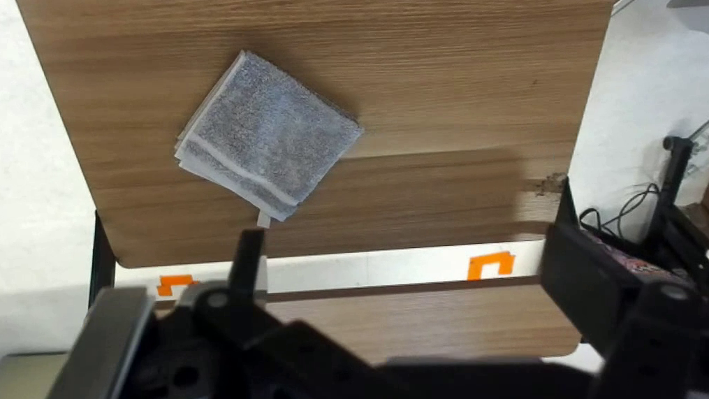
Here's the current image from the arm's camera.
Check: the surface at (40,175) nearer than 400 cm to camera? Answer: yes
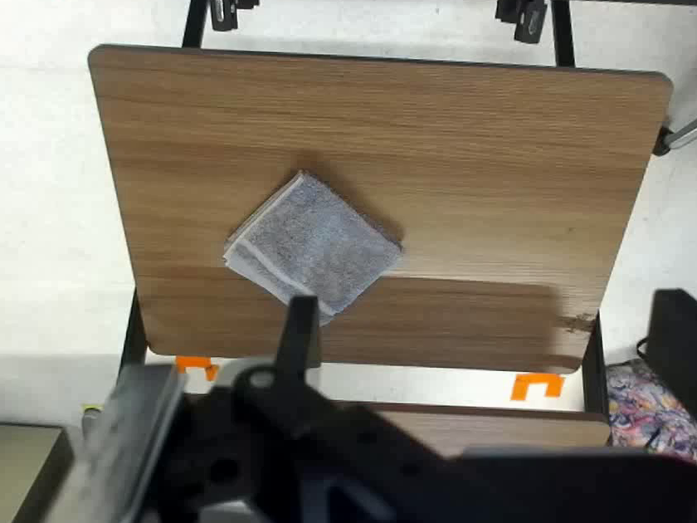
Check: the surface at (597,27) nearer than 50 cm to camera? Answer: no
